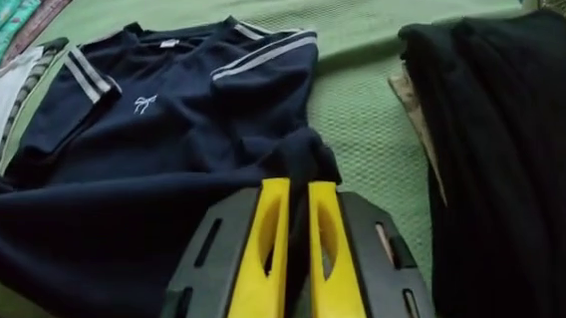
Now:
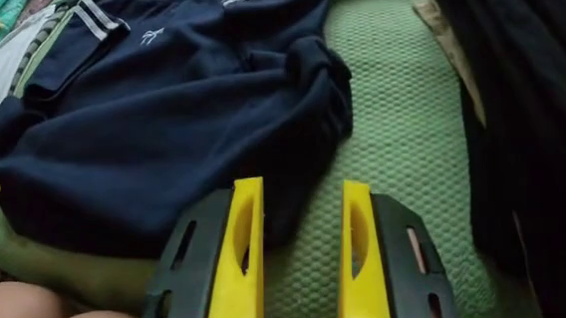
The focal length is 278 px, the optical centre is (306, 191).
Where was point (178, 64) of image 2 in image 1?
[171, 140]
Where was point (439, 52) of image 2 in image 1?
[411, 129]
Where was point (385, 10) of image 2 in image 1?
[362, 85]
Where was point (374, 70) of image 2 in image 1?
[352, 151]
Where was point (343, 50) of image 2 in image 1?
[324, 130]
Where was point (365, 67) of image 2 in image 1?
[344, 148]
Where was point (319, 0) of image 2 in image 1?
[302, 79]
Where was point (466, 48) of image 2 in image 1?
[434, 135]
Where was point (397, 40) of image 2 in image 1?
[373, 119]
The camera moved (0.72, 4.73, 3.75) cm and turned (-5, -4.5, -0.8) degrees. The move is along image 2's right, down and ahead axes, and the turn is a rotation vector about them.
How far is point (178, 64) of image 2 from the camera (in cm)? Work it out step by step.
In image 1: (171, 140)
Lens distortion: too large to triangulate
Depth ≈ 25.7 cm
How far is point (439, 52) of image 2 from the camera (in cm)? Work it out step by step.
In image 1: (411, 129)
Lens distortion: too large to triangulate
Depth ≈ 24.3 cm
